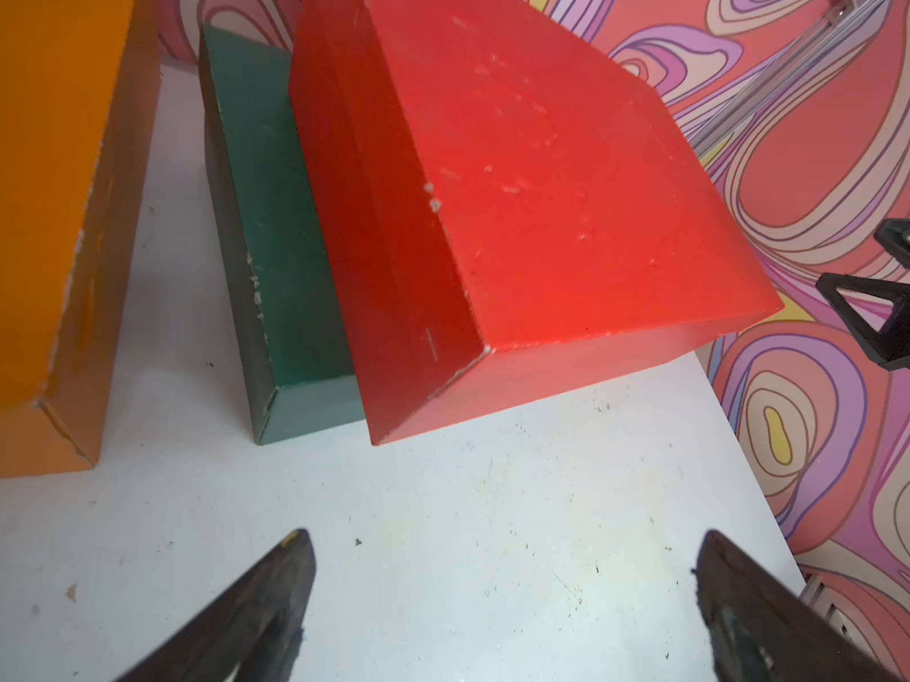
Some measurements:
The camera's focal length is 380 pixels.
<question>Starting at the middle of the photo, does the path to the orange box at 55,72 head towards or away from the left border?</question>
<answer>Towards.</answer>
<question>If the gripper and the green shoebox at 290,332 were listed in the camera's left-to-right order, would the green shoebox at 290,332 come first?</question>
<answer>Yes.</answer>
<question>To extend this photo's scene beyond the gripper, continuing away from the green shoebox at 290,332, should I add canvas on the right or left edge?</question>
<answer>Right.</answer>
